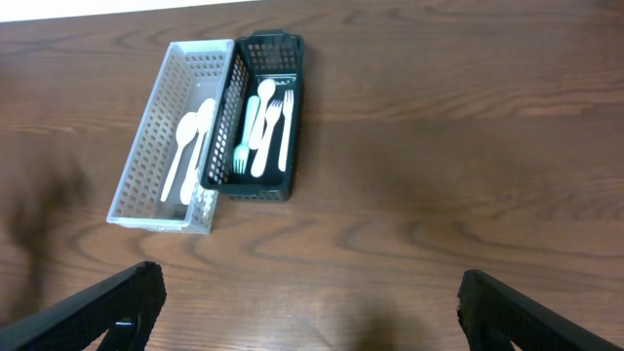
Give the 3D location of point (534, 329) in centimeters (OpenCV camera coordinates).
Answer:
(4.6, 3.2, 6.4)

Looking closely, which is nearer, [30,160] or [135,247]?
[135,247]

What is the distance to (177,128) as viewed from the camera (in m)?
0.570

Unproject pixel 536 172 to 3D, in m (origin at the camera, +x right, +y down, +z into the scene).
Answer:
(0.346, -0.003, 0.477)

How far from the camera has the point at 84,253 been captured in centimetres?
50.9

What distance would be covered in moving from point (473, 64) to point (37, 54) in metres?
0.964

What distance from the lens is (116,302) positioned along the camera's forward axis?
0.075 meters

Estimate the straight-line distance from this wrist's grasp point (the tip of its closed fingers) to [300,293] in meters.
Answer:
0.374

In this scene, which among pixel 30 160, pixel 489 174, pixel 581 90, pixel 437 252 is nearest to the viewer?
pixel 437 252

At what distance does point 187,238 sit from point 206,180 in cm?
11.7

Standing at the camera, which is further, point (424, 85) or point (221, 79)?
point (424, 85)

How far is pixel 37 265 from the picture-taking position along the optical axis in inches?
20.10

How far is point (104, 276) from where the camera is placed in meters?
0.489

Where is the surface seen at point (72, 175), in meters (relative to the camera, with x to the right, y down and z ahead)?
(-0.438, 0.002, 0.580)

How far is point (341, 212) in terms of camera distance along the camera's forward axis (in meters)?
0.489

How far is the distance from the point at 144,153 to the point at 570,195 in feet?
2.129

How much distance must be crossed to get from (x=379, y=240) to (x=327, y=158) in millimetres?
159

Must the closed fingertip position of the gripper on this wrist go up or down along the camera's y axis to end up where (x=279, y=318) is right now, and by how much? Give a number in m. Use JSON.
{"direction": "down", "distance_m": 0.164}

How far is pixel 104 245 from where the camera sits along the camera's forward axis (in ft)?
1.679

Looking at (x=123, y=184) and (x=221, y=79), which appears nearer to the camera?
(x=123, y=184)

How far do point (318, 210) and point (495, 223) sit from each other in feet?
0.847

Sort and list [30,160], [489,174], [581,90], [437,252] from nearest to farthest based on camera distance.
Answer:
[437,252] < [489,174] < [581,90] < [30,160]

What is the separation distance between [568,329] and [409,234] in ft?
1.367

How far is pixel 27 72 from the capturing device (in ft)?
2.354

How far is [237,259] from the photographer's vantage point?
0.476 meters

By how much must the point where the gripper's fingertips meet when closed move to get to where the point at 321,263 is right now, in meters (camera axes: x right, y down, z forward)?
(0.018, 0.095, 0.364)

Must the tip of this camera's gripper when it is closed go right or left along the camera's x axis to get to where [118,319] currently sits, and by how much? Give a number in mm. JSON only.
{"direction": "left", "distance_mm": 46}
